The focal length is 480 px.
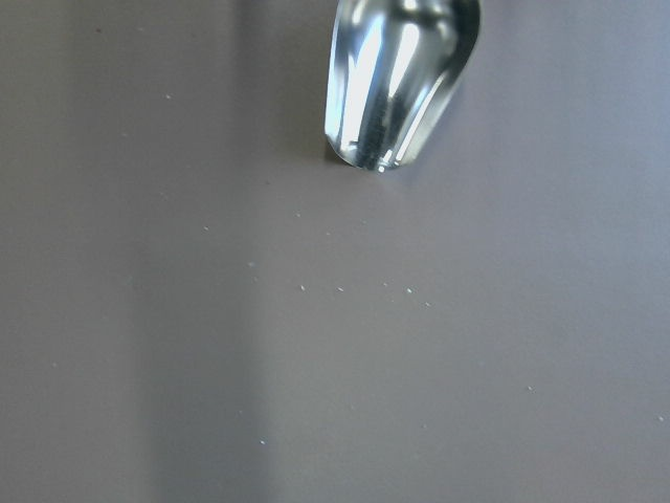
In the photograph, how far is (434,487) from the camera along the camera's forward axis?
37.4 centimetres

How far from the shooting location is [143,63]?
1.166 ft

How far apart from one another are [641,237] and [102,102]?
0.419 metres

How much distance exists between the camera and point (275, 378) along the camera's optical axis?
0.367 m

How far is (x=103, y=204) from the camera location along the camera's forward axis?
35.8 centimetres

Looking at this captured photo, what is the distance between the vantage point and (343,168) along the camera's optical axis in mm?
363

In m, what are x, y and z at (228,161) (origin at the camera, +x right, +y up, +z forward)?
(-0.080, 0.065, 0.360)

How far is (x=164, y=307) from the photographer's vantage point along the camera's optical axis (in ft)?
1.188

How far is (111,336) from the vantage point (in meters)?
0.361

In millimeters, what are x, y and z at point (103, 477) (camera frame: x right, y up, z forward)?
(-175, -171, 363)

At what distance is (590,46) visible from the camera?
366 mm

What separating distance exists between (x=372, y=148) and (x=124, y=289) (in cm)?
21.1

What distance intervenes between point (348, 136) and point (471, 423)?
23.7 centimetres

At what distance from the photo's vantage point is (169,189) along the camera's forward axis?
0.359 metres

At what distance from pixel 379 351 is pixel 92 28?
0.319 m

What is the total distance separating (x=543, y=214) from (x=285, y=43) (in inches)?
9.17

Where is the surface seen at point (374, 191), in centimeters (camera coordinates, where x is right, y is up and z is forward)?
(2.9, 4.4, 36.4)

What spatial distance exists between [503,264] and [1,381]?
386mm
